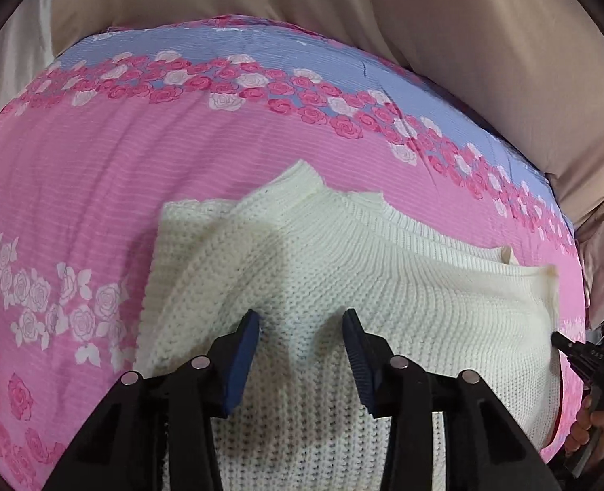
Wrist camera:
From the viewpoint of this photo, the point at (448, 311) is 0.14 metres away.
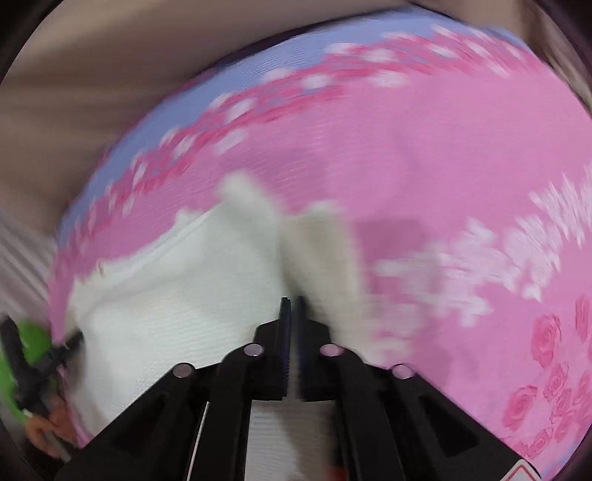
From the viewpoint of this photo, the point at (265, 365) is 0.07 metres away.
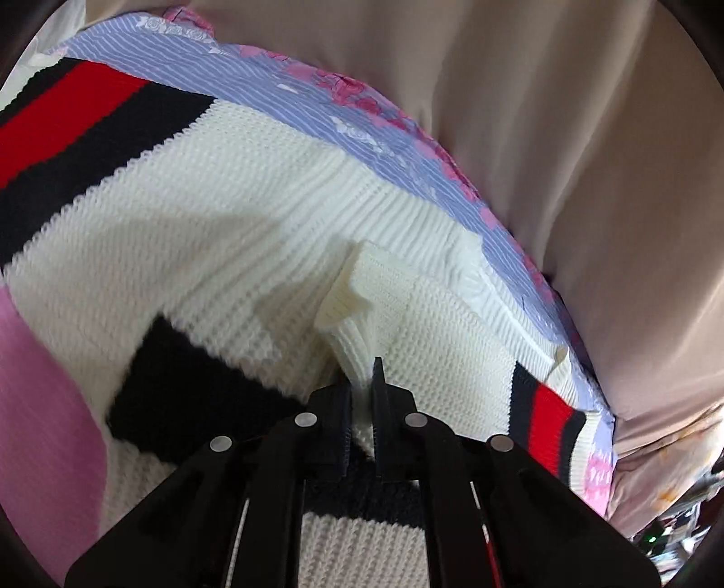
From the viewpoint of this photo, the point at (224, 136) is 0.12 metres away.
